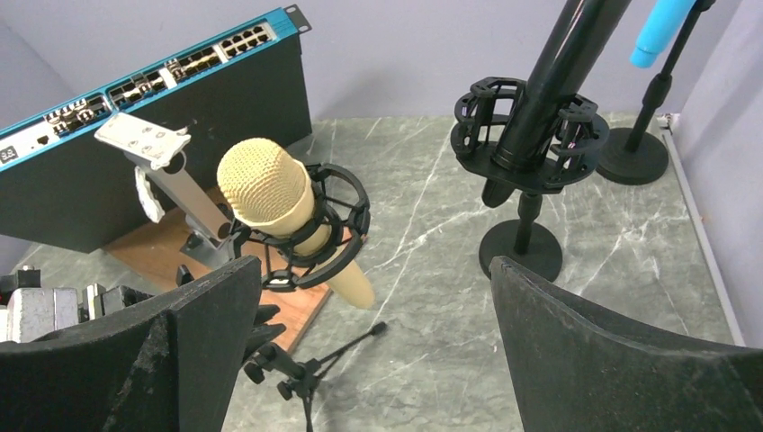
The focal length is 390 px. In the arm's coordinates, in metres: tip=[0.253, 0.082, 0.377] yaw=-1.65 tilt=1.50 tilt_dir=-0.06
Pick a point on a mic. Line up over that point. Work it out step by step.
Mic: pixel (263, 179)
Spot straight below the gripper: (444, 418)
Gap right in the image ≈ -0.071 m
Gap up in the image ≈ 0.074 m
Image right, in the arm's axes = (cos(yaw), sin(yaw)) = (cos(-1.65), sin(-1.65)) = (-0.079, -0.997)
Image up, in the arm's axes = (-sin(yaw), cos(yaw)) = (0.997, -0.079)
Move = gap right × image right + gap up × image up = -0.071 × (-0.079, -0.997) + 0.074 × (0.997, -0.079) = (0.079, 0.065) m
Target = tip + move = (0.253, 0.082) + (0.079, 0.065) = (0.332, 0.147) m
Length of the move = √(0.079² + 0.065²) = 0.102 m
Lined up before the move (within 0.02 m)? 0.102 ≥ 0.02, so no
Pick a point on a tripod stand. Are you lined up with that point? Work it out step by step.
Tripod stand: pixel (271, 359)
Spot straight below the gripper: (444, 418)
Gap right in the image ≈ -0.144 m
Gap up in the image ≈ 0.029 m
Image right, in the arm's axes = (cos(yaw), sin(yaw)) = (cos(-1.65), sin(-1.65)) = (-0.079, -0.997)
Image up, in the arm's axes = (-sin(yaw), cos(yaw)) = (0.997, -0.079)
Move = gap right × image right + gap up × image up = -0.144 × (-0.079, -0.997) + 0.029 × (0.997, -0.079) = (0.040, 0.141) m
Target = tip + move = (0.253, 0.082) + (0.040, 0.141) = (0.293, 0.223) m
Length of the move = √(0.040² + 0.141²) = 0.147 m
Lined up (within 0.02 m)? 0.147 ≥ 0.02, so no
